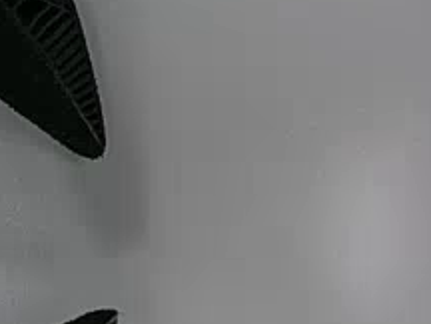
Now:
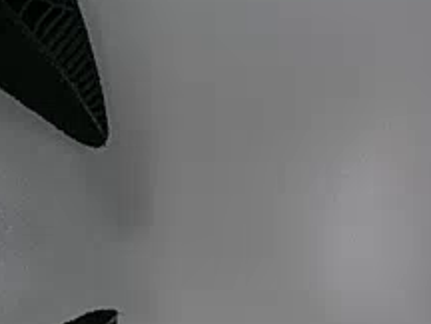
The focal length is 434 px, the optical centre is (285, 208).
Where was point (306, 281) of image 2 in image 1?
[298, 278]
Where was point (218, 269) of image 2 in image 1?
[200, 266]
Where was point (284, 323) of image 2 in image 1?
out of view
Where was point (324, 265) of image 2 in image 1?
[317, 260]
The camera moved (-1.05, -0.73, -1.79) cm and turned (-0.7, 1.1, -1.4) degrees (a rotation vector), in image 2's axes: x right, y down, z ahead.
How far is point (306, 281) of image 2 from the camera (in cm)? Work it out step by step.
In image 1: (298, 278)
Lens distortion: small
With the camera's turn undone = (298, 278) rotated by (0.7, -1.1, 1.4) degrees = (288, 273)
Disparity in x = 288 - 306 = -18 px
Pixels from centre = 288 - 285 = 3 px
Depth = (focal length * move right - pixels from centre * move ahead) / disparity = (434 * (-1.05) - 3 * (-1.79)) / (-18) = (-455.7 - (-5.37)) / (-18) = -450.33 / (-18) = 25.0 cm
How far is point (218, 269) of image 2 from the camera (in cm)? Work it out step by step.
In image 1: (200, 266)
Lens distortion: small
With the camera's turn undone = (200, 266) rotated by (0.7, -1.1, 1.4) degrees = (190, 259)
Disparity in x = 190 - 218 = -28 px
Pixels from centre = 190 - 285 = -95 px
Depth = (focal length * move right - pixels from centre * move ahead) / disparity = (434 * (-1.05) - (-95) * (-1.79)) / (-28) = (-455.7 - 170.05) / (-28) = -625.75 / (-28) = 22.3 cm
